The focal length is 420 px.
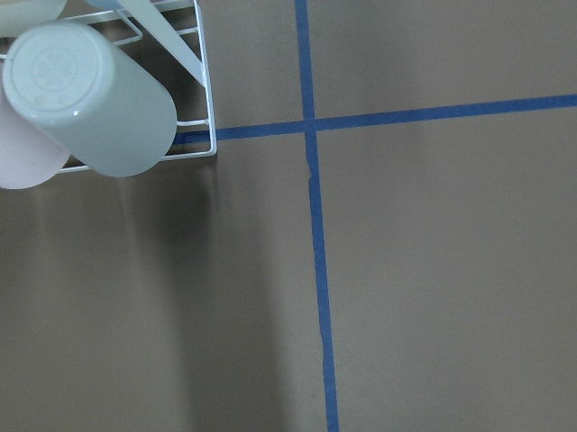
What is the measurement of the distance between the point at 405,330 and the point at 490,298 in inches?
2.97

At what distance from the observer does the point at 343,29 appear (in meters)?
0.349

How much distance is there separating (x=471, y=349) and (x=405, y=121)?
199mm

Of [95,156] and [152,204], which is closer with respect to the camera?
[95,156]

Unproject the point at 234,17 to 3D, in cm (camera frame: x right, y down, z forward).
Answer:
(-4.7, -16.8, 35.5)

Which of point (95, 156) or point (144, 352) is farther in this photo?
point (144, 352)

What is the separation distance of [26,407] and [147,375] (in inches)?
4.66

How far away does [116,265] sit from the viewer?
0.368m

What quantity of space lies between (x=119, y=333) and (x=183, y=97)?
0.706 ft

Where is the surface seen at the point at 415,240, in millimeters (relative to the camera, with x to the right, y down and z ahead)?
(105, 22, 349)

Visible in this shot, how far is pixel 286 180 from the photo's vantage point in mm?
356

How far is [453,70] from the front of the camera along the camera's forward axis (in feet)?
1.128

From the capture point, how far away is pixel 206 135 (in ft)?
1.177

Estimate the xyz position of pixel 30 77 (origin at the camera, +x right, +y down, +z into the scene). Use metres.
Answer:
(-0.128, -0.068, 0.206)

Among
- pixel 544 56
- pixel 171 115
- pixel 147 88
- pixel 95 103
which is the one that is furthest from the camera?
pixel 544 56

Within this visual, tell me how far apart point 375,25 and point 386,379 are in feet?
0.978

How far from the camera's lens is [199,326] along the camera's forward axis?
14.32 inches

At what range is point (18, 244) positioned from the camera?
0.374 meters

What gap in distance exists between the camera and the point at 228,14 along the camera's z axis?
356 millimetres

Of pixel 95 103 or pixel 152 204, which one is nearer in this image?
pixel 95 103

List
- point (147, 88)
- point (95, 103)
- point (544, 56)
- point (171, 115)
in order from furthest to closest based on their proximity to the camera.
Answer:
point (544, 56)
point (171, 115)
point (147, 88)
point (95, 103)

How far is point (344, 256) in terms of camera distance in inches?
13.92

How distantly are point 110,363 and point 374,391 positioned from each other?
9.16 inches
